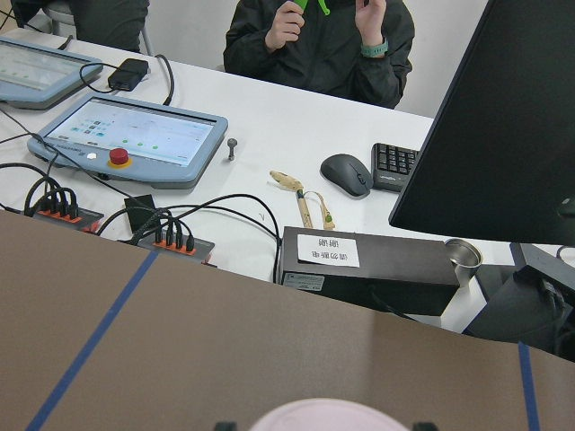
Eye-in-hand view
What's the range from the camera to point column 412, row 356?
=> The range from the camera to point column 412, row 356 is 15.9 inches.
For this image, determine the depth of point column 539, row 184.
=> Point column 539, row 184 has a depth from the camera of 17.1 inches.
Find out if point column 175, row 115 is farther than 70 inches from the camera
=> No.
what depth is point column 349, row 237 at
=> Point column 349, row 237 has a depth from the camera of 22.4 inches.
